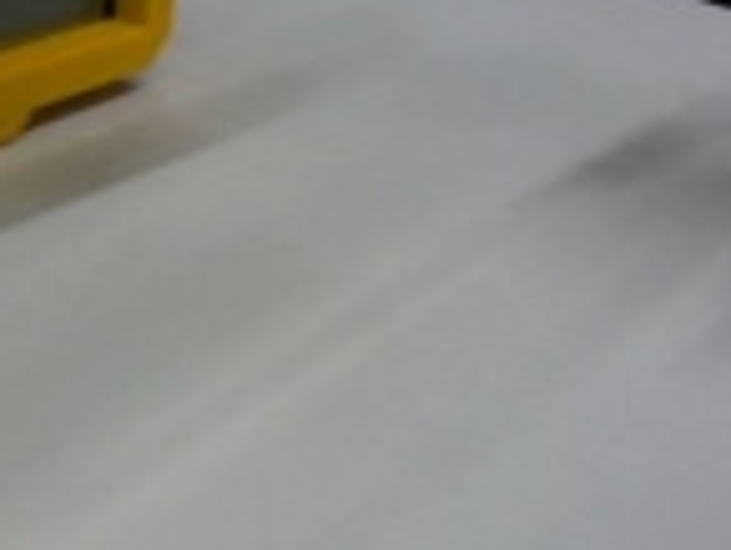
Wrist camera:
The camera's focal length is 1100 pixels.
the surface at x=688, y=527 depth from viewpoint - 253 millimetres
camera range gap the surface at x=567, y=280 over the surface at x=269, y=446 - 93 millimetres
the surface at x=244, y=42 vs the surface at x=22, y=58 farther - The surface at x=244, y=42
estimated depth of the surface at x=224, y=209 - 337 millimetres
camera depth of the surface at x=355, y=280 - 316 millimetres
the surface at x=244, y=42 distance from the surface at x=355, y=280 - 185 millimetres
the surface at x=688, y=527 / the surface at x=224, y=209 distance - 159 millimetres
